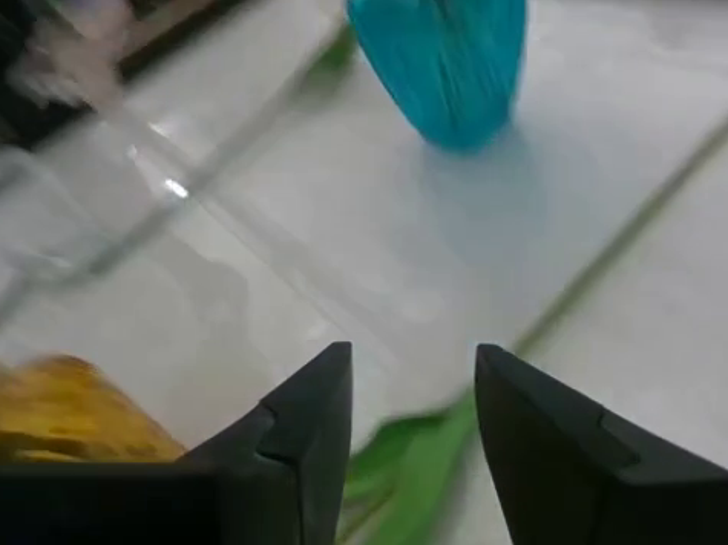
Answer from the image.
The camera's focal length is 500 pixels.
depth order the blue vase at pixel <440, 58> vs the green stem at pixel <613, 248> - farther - The blue vase.
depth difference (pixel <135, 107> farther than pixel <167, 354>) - 0.247 meters.
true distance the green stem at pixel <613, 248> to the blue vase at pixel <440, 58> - 0.122 meters.
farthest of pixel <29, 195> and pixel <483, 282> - Pixel <29, 195>.
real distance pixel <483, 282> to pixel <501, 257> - 0.016 meters.
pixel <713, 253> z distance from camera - 0.191 meters.
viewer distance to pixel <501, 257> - 0.226 meters.
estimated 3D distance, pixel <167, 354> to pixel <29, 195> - 0.311 meters.
